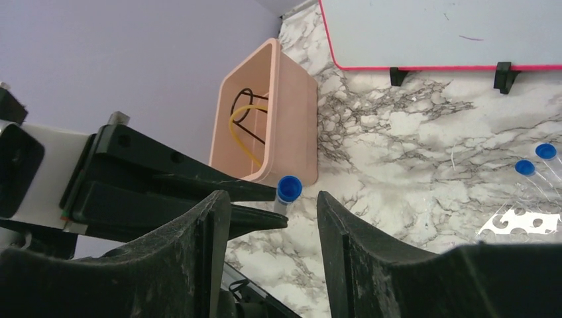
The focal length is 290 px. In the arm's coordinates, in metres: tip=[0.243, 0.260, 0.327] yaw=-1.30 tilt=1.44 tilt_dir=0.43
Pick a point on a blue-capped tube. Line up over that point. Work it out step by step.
Blue-capped tube: pixel (289, 185)
Going straight down, the gripper lands at: (483, 259)
Gap right in the picture ≈ 0.003 m
Gap up in the picture ≈ 0.008 m
Picture right, in the arm's axes = (cos(yaw), sin(yaw)) = (cos(-1.30), sin(-1.30)) = (0.267, -0.964)
Picture up, in the arm's axes = (-sin(yaw), cos(yaw)) = (0.964, 0.267)
Move = gap right × picture right + gap up × picture up = 0.003 × (0.267, -0.964) + 0.008 × (0.964, 0.267) = (0.009, -0.001) m
New position = tip + move = (0.243, 0.260) + (0.009, -0.001) = (0.252, 0.259) m
Distance to move = √(0.009² + (-0.001)²) = 0.009 m
Lined up before the move (within 0.02 m)? 0.009 < 0.02, so yes
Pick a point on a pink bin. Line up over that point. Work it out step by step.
Pink bin: pixel (281, 156)
Going straight down, the gripper lands at: (483, 259)
Gap right in the picture ≈ -0.220 m
Gap up in the picture ≈ 0.188 m
Picture right, in the arm's axes = (cos(yaw), sin(yaw)) = (cos(-1.30), sin(-1.30)) = (0.267, -0.964)
Picture up, in the arm's axes = (-sin(yaw), cos(yaw)) = (0.964, 0.267)
Move = gap right × picture right + gap up × picture up = -0.220 × (0.267, -0.964) + 0.188 × (0.964, 0.267) = (0.122, 0.262) m
New position = tip + move = (0.243, 0.260) + (0.122, 0.262) = (0.365, 0.522) m
Distance to move = √(0.122² + 0.262²) = 0.289 m
Lined up before the move (within 0.02 m)? 0.289 ≥ 0.02, so no
